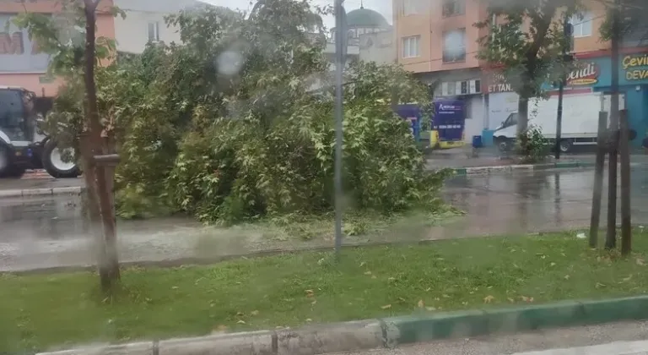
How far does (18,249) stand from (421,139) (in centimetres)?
507

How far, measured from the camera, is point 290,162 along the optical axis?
7.23 metres

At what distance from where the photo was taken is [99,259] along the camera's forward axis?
4.18 metres

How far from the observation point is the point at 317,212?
7.25 metres

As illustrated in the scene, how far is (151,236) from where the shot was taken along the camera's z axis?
260 inches

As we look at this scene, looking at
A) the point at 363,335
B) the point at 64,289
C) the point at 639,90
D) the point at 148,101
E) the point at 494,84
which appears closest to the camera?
the point at 363,335

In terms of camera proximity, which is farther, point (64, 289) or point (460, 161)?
point (460, 161)

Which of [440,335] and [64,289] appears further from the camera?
[64,289]

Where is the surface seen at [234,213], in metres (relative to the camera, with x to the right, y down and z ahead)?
(-1.00, 0.40, 7.00)

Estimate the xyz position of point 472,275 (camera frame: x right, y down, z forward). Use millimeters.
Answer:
(1094, 716, 4637)

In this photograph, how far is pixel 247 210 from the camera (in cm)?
716

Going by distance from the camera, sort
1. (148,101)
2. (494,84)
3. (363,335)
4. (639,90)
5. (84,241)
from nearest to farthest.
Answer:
(363,335) < (84,241) < (148,101) < (494,84) < (639,90)

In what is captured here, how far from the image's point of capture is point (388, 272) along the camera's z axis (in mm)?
4762

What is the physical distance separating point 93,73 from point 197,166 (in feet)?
11.5

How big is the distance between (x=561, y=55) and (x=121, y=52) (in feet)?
30.3

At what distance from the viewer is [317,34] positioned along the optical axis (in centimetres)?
820

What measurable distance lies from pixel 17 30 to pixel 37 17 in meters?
0.66

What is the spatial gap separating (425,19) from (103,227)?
2853 millimetres

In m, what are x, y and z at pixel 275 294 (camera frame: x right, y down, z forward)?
(-0.33, 0.79, 4.28)

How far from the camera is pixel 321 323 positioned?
376 centimetres

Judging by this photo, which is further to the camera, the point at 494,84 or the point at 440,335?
the point at 494,84

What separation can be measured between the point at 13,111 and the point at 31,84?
9.81 feet

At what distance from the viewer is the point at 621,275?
14.9ft
